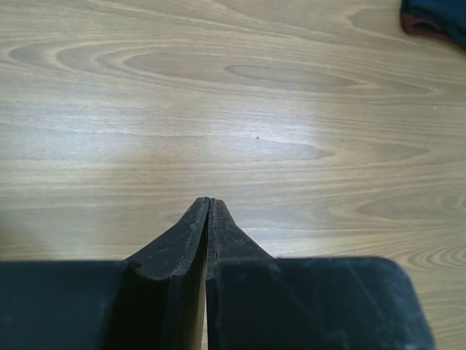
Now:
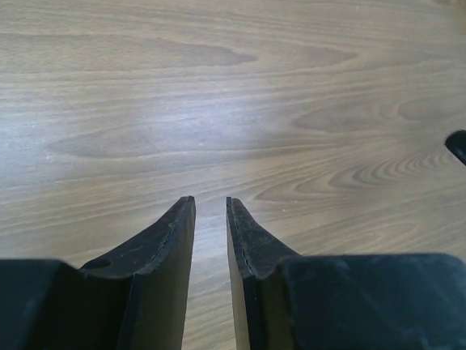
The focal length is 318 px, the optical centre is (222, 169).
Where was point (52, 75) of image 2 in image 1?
[178, 166]
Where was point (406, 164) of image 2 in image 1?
[464, 253]
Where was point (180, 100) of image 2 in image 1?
[268, 187]
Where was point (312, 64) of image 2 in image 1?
[384, 159]
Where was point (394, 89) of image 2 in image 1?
[461, 182]
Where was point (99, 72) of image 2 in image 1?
[210, 164]
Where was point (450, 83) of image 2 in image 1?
out of view
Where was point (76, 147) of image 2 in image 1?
hidden
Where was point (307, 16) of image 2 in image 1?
[385, 117]
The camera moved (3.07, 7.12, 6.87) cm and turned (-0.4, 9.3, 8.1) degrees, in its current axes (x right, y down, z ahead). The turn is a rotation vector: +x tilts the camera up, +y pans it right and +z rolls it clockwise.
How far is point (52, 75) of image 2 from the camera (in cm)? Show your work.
In image 1: (178, 166)
Lens distortion: small
Corrected for the turn = (178, 166) rotated by (0.4, -9.3, -8.1) degrees = (124, 174)
Shift in y = 174 - 75 = 99 px
Pixels from centre = 174 - 169 = 5 px
Depth = (focal length * move down - pixels from centre * move ahead) / shift = (318 * 7.12 - 5 * 6.87) / 99 = (2264.16 - 34.35) / 99 = 2229.81 / 99 = 22.5 cm
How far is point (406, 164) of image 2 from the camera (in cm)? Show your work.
In image 1: (464, 253)
Lens distortion: small
Corrected for the turn = (464, 253) rotated by (0.4, -9.3, -8.1) degrees = (399, 214)
Shift in y = 214 - 164 = 50 px
Pixels from centre = 214 - 169 = 45 px
Depth = (focal length * move down - pixels from centre * move ahead) / shift = (318 * 7.12 - 45 * 6.87) / 50 = (2264.16 - 309.15) / 50 = 1955.01 / 50 = 39.1 cm
